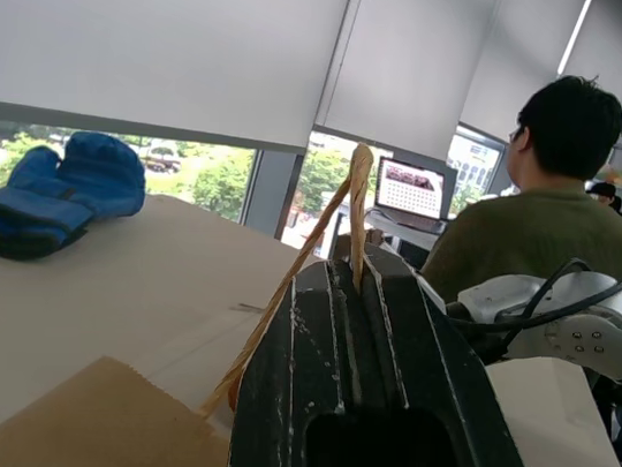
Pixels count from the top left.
So which is further, pixel [359, 258] or pixel [99, 76]?
=> Pixel [99, 76]
So which is further, pixel [46, 103] or pixel [546, 302]?
=> Pixel [46, 103]
So which is further, pixel [484, 227] or pixel [562, 341]?
=> Pixel [484, 227]
What is the distance between the camera and pixel [573, 224]?
=> Roughly 85 cm
